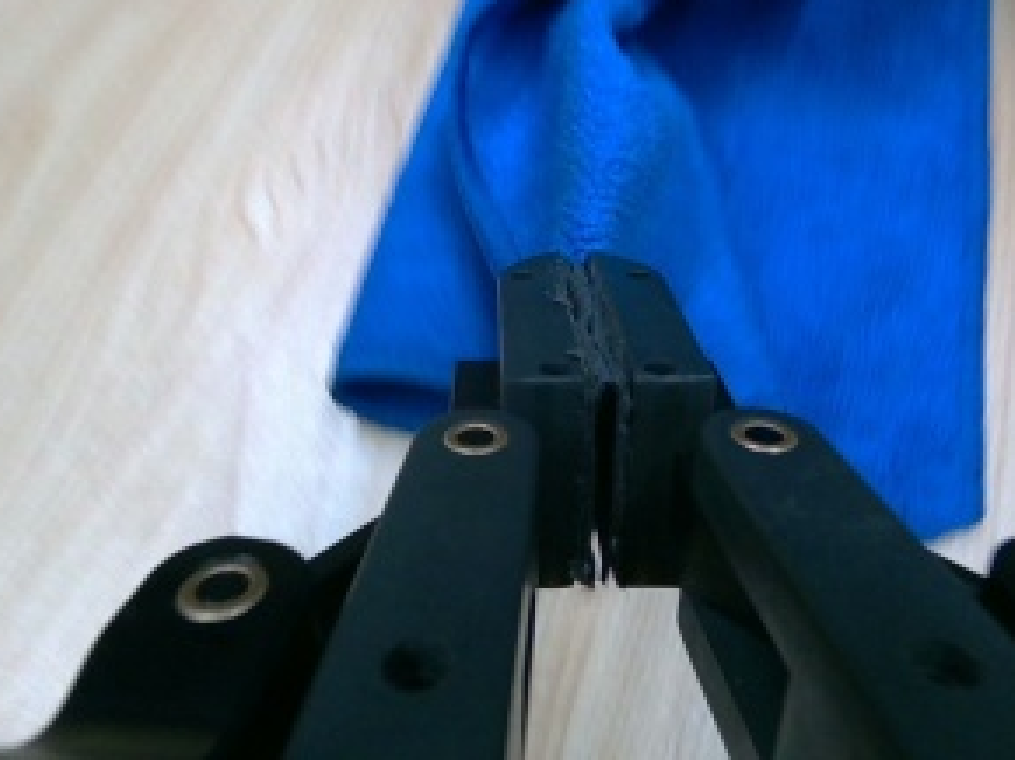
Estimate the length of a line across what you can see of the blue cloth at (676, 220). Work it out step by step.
Physical span ≈ 13.3 cm
Endpoints: (390, 214), (985, 228)
Apparent span = √((985 − 390)² + (228 − 214)²) = 595 px
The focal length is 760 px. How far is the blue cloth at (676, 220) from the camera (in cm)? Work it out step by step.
Distance = focal length × physical span / apparent span = 760 × 13.3 / 595 = 17.0 cm
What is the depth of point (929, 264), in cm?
16.4
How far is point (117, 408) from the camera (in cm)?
16.2
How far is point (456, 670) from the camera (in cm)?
5.1
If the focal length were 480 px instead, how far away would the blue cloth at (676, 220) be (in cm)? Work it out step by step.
Distance = focal length × physical span / apparent span = 480 × 13.3 / 595 = 10.7 cm
